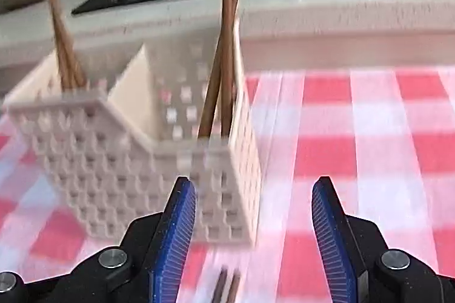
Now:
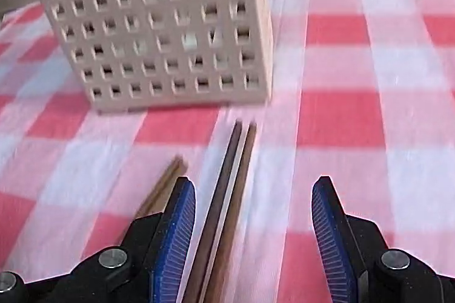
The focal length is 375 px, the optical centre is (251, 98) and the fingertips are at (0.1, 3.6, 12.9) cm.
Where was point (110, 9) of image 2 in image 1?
[97, 172]
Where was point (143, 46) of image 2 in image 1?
[132, 200]
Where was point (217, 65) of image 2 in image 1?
[203, 219]
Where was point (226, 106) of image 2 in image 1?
[214, 248]
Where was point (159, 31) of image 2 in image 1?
[146, 192]
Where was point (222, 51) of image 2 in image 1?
[207, 207]
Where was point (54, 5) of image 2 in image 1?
[44, 158]
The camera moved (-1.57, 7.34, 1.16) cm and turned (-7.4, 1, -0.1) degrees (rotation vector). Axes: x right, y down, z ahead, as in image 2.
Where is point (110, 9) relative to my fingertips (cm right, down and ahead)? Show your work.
In image 1: (97, 172)
Lens distortion: too large to triangulate
Depth ≈ 21.9 cm
Right of the camera ≈ -8.9 cm
Down from the camera ≈ -5.6 cm
From the fingertips = (right, down, depth) - fingertips = (-8.9, -5.6, 21.9) - (0.1, 3.6, 12.9) = (-9.0, -9.2, 9.0) cm
Between the fingers? no
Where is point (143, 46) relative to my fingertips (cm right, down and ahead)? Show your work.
In image 1: (132, 200)
Lens distortion: too large to triangulate
Depth ≈ 24.0 cm
Right of the camera ≈ -7.2 cm
Down from the camera ≈ -3.5 cm
From the fingertips = (right, down, depth) - fingertips = (-7.2, -3.5, 24.0) - (0.1, 3.6, 12.9) = (-7.3, -7.1, 11.1) cm
Between the fingers? no
